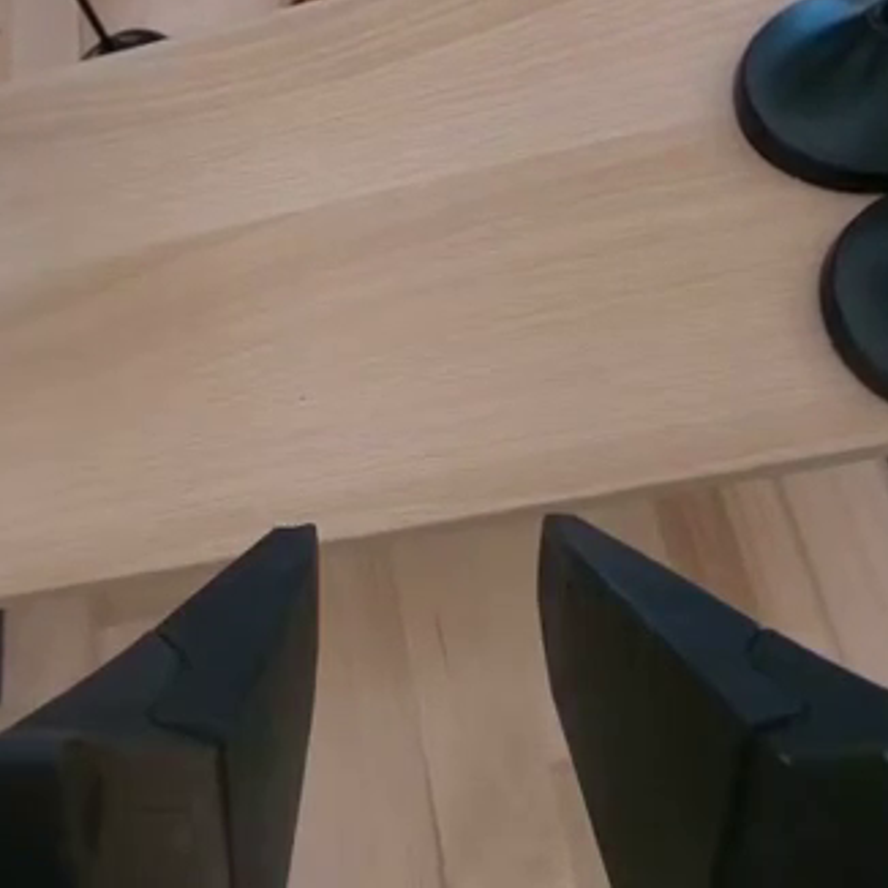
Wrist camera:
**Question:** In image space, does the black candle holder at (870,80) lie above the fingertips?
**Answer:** Yes.

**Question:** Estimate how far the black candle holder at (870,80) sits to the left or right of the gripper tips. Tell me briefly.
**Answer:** About 0.130 m to the right.

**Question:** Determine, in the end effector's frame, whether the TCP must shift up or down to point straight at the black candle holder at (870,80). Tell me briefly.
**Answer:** Move the gripper up.

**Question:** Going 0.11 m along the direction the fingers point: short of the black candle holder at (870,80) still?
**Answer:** Yes.

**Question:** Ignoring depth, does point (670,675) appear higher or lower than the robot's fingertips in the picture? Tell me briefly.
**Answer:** Point (670,675) is lower in the picture.

